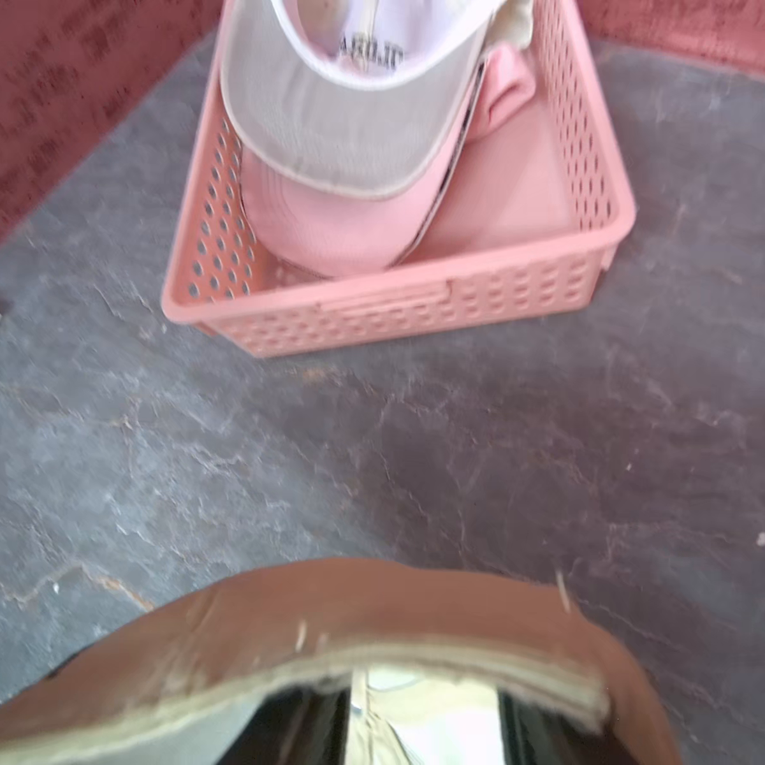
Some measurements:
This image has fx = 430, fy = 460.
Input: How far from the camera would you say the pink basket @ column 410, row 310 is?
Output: around 25.9 cm
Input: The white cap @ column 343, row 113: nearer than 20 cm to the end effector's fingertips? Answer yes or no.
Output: no
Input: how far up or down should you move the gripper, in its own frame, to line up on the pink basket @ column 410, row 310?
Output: 0.4 cm up
